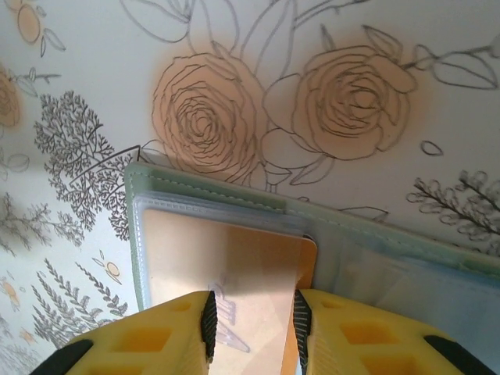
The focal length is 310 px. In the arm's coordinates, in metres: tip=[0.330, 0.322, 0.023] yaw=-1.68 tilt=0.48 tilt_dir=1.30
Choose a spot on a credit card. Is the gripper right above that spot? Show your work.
Credit card: at (234, 258)
Spot straight below the gripper: (260, 297)
Offset right in the image ≈ -0.008 m
Offset up in the image ≈ 0.012 m
Image right, in the arm's axes = (cos(yaw), sin(yaw)) = (cos(-1.68), sin(-1.68)) = (-0.109, -0.994)
Image up, in the arm's axes = (-sin(yaw), cos(yaw)) = (0.994, -0.109)
Move = offset right × image right + offset up × image up = -0.008 × (-0.109, -0.994) + 0.012 × (0.994, -0.109) = (0.013, 0.007) m
New position = tip + move = (0.330, 0.322) + (0.013, 0.007) = (0.343, 0.329) m
Distance to move = √(0.013² + 0.007²) = 0.015 m
Lined up (within 0.02 m)? 0.015 < 0.02, so yes
